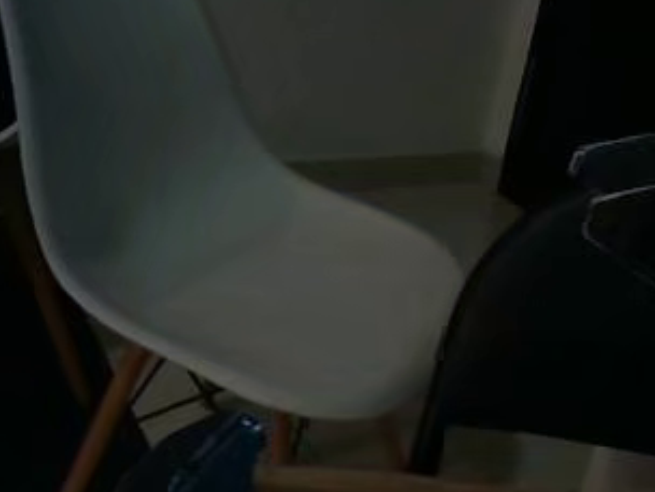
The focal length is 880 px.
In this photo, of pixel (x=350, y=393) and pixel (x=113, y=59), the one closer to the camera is pixel (x=350, y=393).
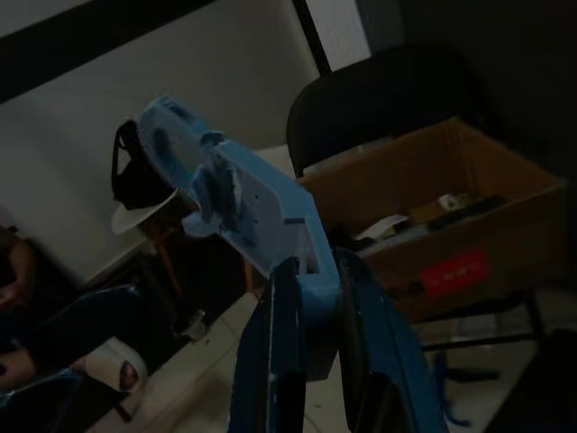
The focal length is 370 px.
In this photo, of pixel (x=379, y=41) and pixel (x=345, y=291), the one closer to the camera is pixel (x=345, y=291).
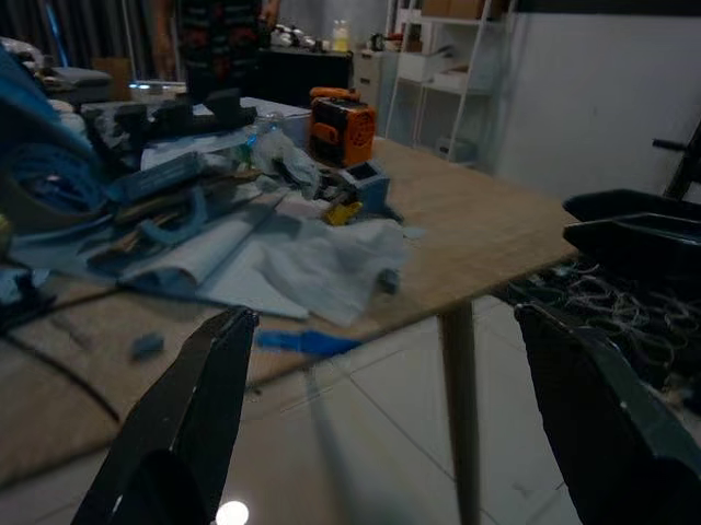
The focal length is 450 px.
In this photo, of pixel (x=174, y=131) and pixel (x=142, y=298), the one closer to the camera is pixel (x=142, y=298).
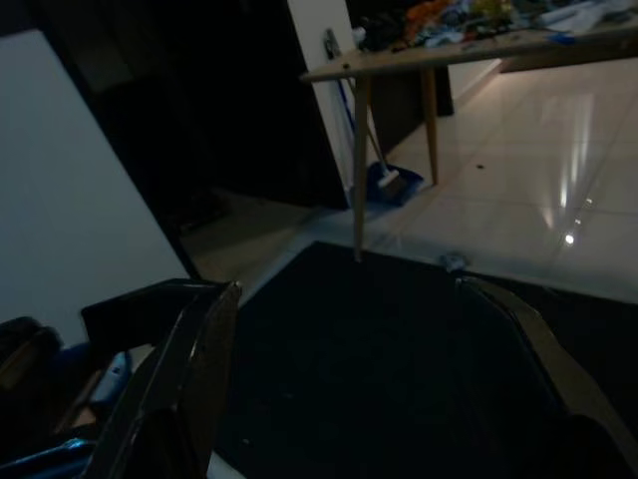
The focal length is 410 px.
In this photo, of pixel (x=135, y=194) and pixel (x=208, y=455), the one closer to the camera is pixel (x=208, y=455).
